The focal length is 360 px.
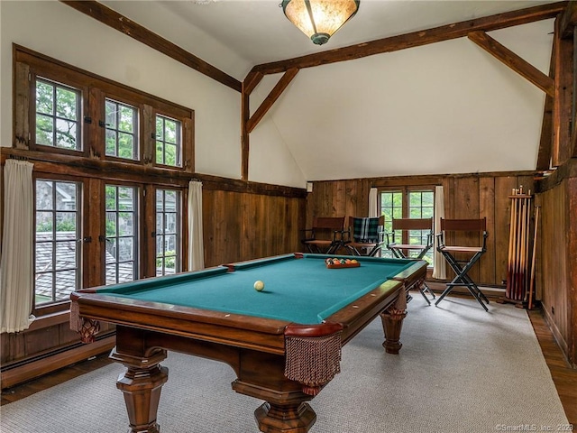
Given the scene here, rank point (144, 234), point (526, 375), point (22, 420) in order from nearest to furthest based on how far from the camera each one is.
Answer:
point (22, 420)
point (526, 375)
point (144, 234)

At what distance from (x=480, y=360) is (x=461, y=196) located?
11.0 ft

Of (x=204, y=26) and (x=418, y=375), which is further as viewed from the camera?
(x=204, y=26)

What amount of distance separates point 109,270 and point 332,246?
377cm

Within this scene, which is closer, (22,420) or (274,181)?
(22,420)

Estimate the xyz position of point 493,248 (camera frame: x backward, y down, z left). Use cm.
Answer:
(-543, 49, -313)

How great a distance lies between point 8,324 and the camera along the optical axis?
2531 millimetres

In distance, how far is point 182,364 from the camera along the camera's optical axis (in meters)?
2.86

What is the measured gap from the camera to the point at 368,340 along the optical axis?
11.3 feet

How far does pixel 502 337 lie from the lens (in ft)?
11.4

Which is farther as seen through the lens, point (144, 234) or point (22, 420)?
point (144, 234)

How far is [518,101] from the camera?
4496 millimetres

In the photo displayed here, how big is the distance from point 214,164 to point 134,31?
5.62ft

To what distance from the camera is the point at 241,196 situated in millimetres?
5176

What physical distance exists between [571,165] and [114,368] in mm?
4066

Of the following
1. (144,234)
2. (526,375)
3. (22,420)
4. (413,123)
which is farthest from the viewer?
(413,123)

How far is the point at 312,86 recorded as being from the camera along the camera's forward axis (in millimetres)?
5203

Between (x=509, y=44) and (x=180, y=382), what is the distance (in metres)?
4.76

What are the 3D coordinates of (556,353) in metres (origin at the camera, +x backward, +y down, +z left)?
(-3.11, 1.20, -2.35)

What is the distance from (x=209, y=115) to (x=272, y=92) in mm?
1072

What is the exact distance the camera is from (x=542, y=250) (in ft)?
15.4

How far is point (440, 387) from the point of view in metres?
2.46

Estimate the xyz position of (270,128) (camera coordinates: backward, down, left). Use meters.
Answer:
(-5.91, -1.46, 0.29)
